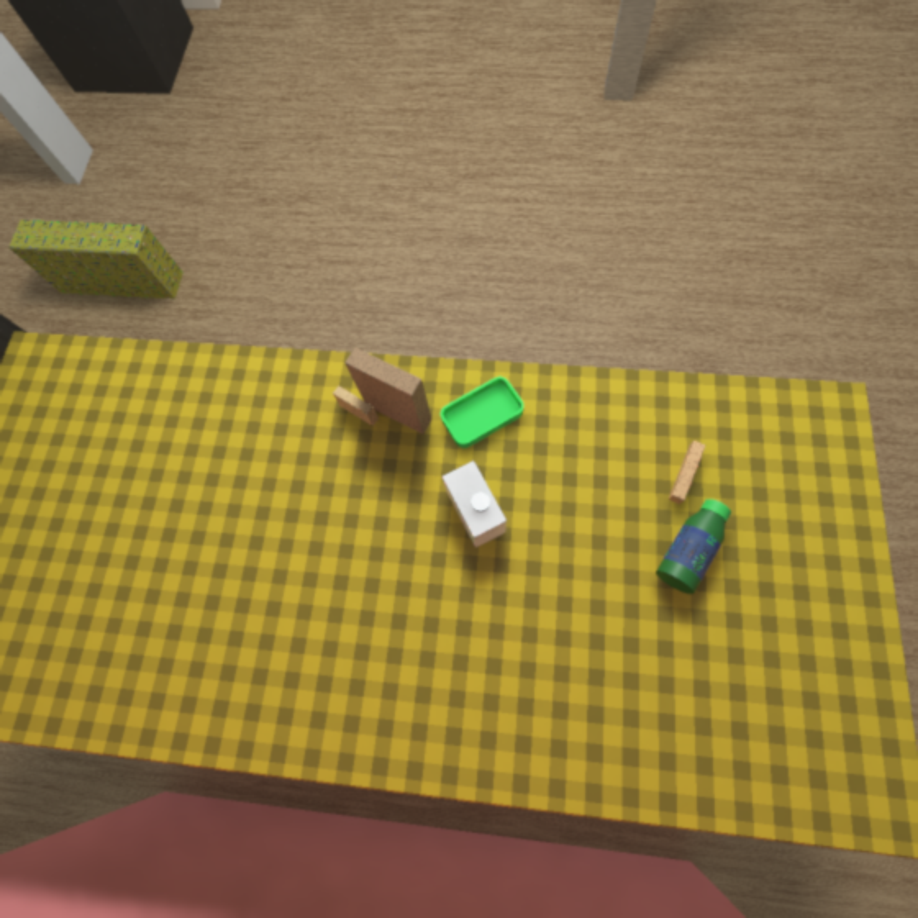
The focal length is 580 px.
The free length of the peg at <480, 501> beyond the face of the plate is 7 millimeters.
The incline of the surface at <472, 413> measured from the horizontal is 0°.
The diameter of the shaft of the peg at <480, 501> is 19 millimeters.
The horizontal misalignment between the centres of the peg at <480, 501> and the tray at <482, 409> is 129 millimeters.
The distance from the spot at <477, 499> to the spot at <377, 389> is 168 millimeters.
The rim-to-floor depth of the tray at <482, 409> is 13 millimeters.
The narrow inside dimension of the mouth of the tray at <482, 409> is 50 millimeters.
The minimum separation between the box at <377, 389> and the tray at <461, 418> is 12 millimeters.
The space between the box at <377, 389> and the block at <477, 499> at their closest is 78 millimeters.
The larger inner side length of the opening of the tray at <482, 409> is 89 millimeters.
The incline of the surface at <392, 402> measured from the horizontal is 90°.
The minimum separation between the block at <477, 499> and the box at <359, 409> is 126 millimeters.
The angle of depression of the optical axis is 70°.
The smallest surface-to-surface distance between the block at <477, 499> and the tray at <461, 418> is 38 millimeters.
